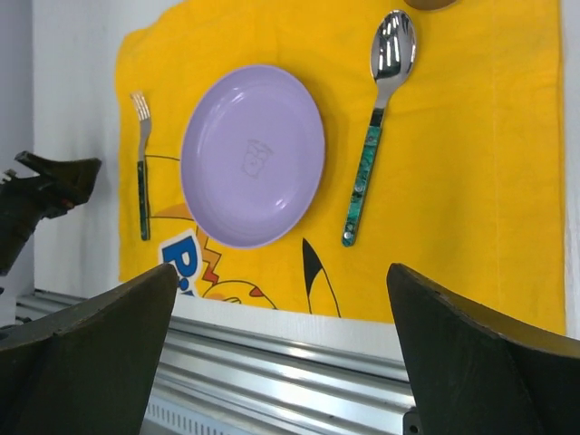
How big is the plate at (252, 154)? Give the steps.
Real span: about 19.7 cm
Edge pixels: (252, 65), (252, 247)
Apparent span = 247 - 65 = 182 px
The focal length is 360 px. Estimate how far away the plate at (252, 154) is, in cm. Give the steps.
Depth = focal length * real span / apparent span = 360 * 19.7 / 182 = 39.0 cm
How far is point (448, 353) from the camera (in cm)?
9.5
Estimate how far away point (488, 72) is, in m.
0.282
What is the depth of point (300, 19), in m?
0.376
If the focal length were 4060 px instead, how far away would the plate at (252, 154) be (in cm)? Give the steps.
Depth = focal length * real span / apparent span = 4060 * 19.7 / 182 = 439.5 cm
